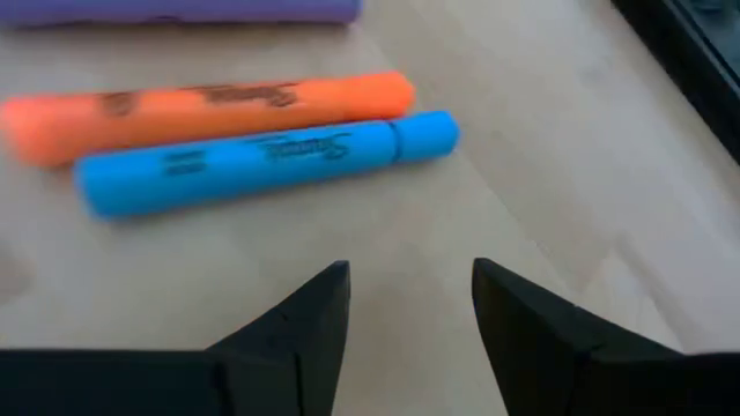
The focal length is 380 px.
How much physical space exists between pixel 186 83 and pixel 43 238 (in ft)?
0.206

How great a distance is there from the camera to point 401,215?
13.8cm

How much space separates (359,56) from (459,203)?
7.2cm

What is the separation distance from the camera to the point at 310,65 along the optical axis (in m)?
0.143

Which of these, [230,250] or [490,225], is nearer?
[230,250]

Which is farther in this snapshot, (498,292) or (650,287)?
(650,287)

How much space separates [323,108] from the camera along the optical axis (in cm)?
12.2

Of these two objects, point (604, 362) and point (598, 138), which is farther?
point (598, 138)

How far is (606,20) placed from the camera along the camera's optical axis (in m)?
0.209

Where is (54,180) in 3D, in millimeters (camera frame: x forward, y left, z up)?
(107, 92, 8)

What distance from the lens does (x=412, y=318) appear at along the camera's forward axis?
12.9 centimetres

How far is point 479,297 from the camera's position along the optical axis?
99 mm

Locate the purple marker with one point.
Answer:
[174, 9]

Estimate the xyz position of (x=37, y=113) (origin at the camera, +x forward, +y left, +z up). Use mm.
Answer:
(92, 84, 24)

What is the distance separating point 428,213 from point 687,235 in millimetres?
143

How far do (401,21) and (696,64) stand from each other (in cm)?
18.6

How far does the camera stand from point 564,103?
18.1 cm

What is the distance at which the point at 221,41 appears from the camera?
13.4cm
